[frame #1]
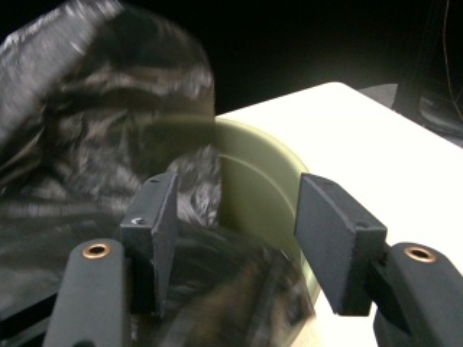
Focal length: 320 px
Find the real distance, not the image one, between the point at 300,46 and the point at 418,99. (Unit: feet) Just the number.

2.2

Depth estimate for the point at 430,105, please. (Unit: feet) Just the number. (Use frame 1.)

5.2

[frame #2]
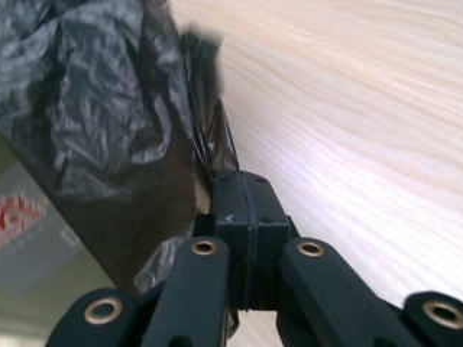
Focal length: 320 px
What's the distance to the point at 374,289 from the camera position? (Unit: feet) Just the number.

0.6

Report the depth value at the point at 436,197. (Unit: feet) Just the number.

0.7

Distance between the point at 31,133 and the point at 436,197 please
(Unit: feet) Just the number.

0.8

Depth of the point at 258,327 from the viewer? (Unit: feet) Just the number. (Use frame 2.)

0.6

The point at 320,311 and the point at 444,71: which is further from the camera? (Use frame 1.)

point at 444,71

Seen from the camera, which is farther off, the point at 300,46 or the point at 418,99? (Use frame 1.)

point at 418,99

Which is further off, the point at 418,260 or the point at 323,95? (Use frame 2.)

point at 323,95

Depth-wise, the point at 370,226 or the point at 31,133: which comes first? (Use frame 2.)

point at 31,133

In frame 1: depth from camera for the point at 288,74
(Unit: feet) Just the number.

4.5

